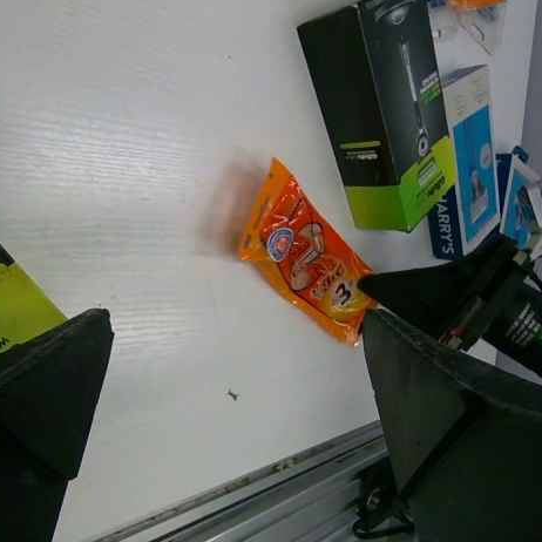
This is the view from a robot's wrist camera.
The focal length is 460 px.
Best lateral move for the gripper to line up with the black-and-lime-green box at x=370, y=52: right.
Pushing the black-and-lime-green box at x=370, y=52 to the blue box at x=466, y=216 moves it, in depth from the camera, farther
Moving the blue box at x=466, y=216 over to the black-and-lime-green box at x=370, y=52 requires a horizontal shift in the frame to the left.
Vertical direction in the photo, the black-and-lime-green box at x=370, y=52 to the blue box at x=466, y=216: down.
